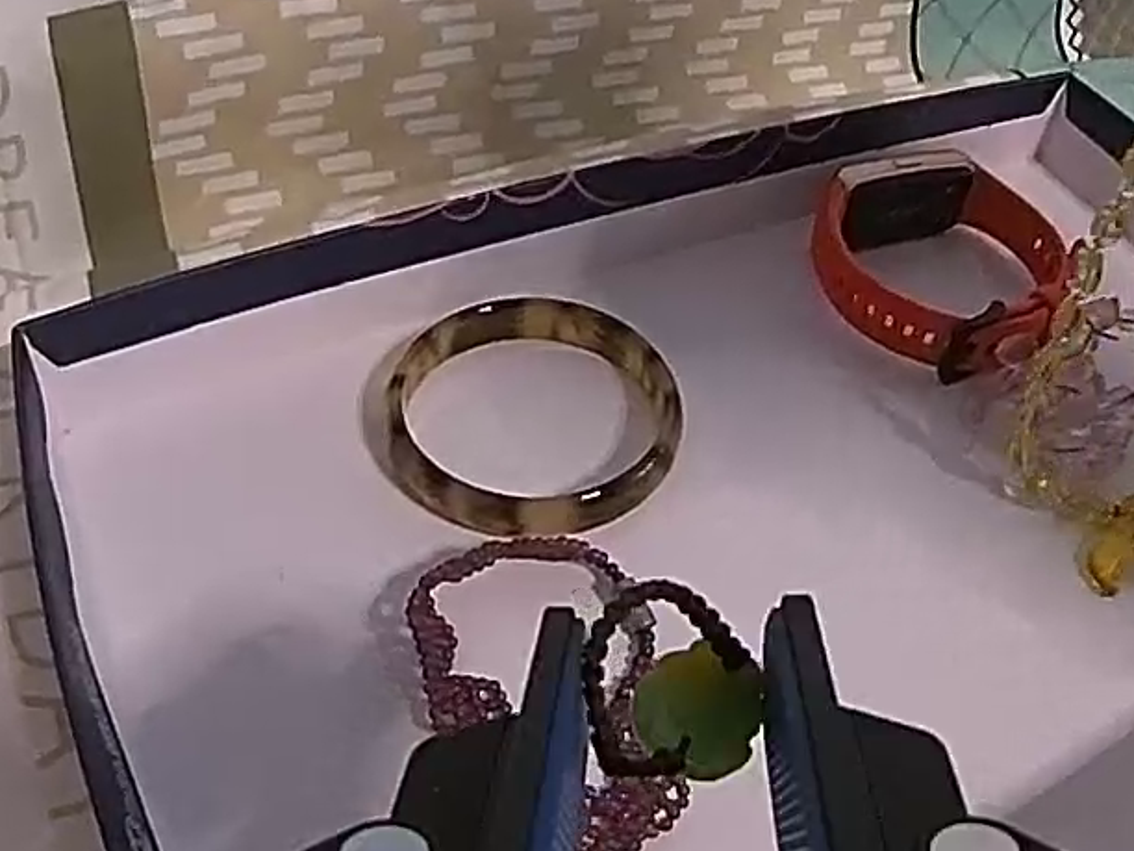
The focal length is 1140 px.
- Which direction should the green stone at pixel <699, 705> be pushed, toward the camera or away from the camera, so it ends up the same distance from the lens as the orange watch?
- Away from the camera.
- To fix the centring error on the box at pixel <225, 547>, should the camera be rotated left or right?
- Left.
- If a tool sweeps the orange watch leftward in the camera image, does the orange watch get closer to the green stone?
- Yes.
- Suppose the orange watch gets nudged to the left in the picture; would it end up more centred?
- Yes.
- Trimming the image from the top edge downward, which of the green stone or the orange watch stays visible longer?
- The green stone.
